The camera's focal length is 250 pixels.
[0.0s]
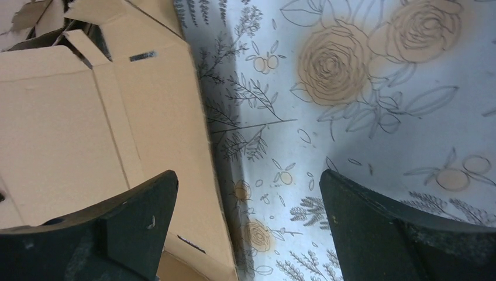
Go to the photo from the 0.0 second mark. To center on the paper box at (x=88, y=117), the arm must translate left.
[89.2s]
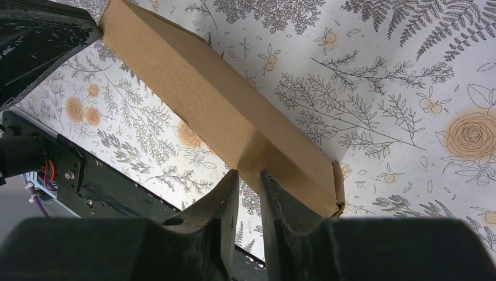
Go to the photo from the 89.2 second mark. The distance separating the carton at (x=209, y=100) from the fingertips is 2.0 in.
